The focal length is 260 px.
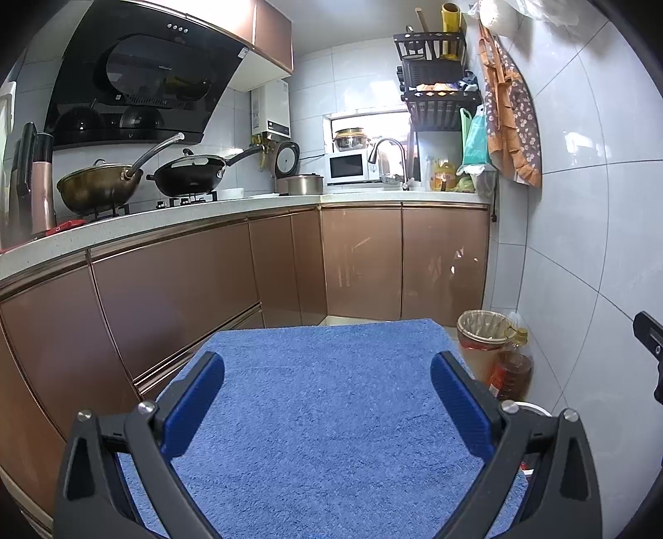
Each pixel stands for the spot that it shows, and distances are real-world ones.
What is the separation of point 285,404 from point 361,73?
7.042ft

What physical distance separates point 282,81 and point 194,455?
2203mm

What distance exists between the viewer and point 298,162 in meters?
1.881

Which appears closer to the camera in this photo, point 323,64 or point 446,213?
point 446,213

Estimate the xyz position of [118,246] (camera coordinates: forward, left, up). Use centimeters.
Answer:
(42.0, 46.7, 7.1)

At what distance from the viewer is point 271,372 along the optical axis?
46.3cm

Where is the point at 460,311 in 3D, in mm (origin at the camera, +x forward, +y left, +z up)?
(1237, -721, -177)

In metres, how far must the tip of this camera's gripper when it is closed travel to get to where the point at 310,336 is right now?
0.471

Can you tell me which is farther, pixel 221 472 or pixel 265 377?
pixel 265 377

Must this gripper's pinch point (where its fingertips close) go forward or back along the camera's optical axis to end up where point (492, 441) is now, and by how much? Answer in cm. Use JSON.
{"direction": "back", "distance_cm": 7.2}

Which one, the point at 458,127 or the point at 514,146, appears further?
the point at 458,127

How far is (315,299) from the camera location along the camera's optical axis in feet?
4.585

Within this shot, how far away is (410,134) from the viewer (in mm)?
1496

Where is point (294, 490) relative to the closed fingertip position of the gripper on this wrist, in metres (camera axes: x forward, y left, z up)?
(0.094, 0.040, -0.220)

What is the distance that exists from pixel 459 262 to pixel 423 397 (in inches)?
38.93

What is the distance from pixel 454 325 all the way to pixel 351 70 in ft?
6.519

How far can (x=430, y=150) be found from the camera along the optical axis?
1.499 meters

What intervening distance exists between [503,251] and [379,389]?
35.38 inches

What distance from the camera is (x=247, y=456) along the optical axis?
27.3 cm

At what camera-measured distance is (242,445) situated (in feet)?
0.964

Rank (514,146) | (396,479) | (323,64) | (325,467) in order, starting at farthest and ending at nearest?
(323,64)
(514,146)
(325,467)
(396,479)

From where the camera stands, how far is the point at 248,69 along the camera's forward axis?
3.440 ft

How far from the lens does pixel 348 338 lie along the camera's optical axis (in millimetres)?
569

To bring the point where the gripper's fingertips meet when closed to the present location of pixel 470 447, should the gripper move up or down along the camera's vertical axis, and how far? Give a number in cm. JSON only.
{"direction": "down", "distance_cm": 2.8}

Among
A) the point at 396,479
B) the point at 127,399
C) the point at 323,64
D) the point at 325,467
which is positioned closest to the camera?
the point at 396,479

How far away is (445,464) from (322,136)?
2.058 m

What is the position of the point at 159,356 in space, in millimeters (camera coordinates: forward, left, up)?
(537, 441, -204)
